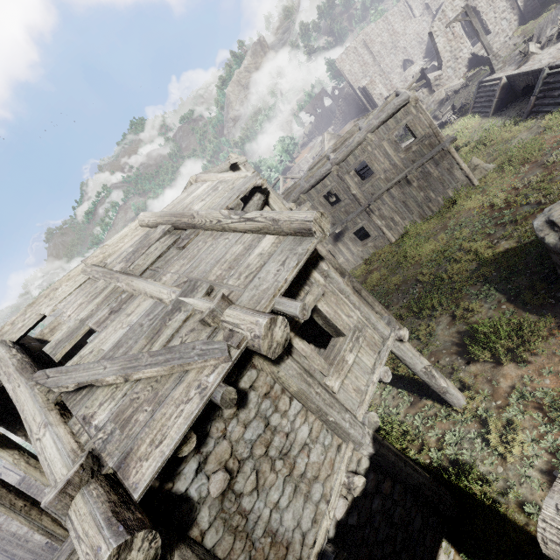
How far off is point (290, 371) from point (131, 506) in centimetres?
247

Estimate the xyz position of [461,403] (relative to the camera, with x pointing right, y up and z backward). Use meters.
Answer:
(4.44, -3.02, -6.84)

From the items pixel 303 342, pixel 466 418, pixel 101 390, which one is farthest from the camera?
pixel 466 418

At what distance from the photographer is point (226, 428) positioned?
3.92 m

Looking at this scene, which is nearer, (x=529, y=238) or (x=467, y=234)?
(x=529, y=238)

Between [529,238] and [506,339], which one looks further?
[529,238]

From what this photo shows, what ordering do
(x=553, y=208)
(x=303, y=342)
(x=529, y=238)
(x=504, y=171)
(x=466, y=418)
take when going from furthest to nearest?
(x=504, y=171) > (x=529, y=238) > (x=553, y=208) > (x=466, y=418) > (x=303, y=342)

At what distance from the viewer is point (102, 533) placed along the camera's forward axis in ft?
8.23

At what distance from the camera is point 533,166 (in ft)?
38.9

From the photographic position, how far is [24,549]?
30.1 meters

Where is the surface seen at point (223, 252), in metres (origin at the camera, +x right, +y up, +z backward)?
(-1.13, 0.55, -5.62)

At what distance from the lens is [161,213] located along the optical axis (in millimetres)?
7633

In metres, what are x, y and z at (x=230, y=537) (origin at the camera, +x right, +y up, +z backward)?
(-0.64, -3.31, -3.60)

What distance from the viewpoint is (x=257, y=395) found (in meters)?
4.25

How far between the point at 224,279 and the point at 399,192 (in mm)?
12947

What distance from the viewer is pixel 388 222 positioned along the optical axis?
1552cm

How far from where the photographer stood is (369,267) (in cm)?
1576

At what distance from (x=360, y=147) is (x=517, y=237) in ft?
26.3

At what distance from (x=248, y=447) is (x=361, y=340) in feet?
9.48

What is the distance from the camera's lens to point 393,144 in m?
13.7

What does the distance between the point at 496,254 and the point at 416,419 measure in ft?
21.0

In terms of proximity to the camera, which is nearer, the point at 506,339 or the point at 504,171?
the point at 506,339

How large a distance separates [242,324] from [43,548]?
41.8 meters
